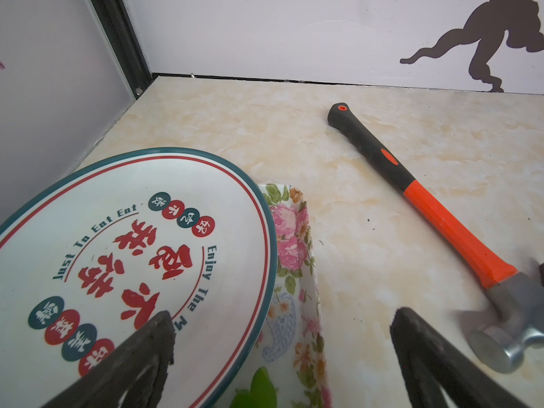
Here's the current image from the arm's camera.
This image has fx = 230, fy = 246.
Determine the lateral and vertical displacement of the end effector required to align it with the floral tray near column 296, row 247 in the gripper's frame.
right: 1.3 centimeters, down: 3.0 centimeters

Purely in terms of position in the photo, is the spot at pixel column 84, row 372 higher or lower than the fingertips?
lower

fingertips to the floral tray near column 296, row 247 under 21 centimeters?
yep

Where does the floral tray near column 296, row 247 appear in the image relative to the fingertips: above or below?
above

